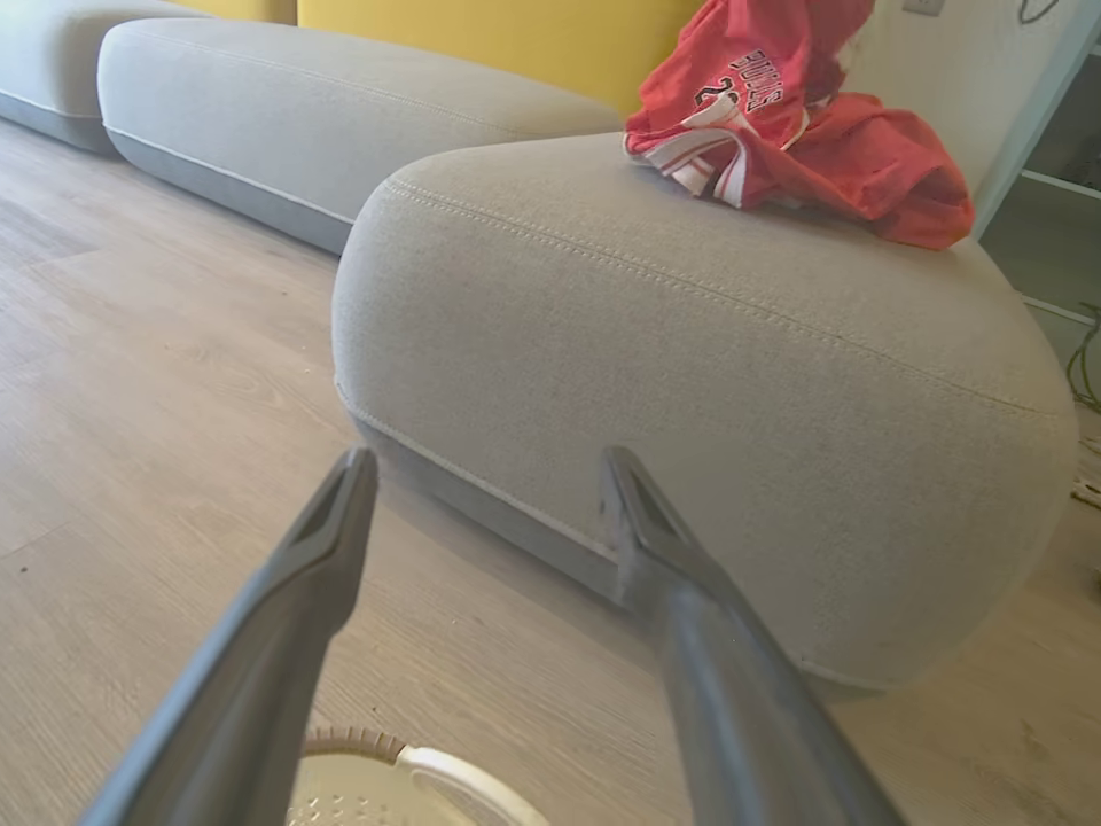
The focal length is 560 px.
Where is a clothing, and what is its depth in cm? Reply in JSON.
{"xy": [806, 138], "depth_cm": 41.2}
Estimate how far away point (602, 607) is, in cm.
55.5
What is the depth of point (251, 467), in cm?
63.4
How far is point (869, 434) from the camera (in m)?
0.326
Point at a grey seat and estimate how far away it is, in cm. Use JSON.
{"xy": [693, 380], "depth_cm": 36.7}
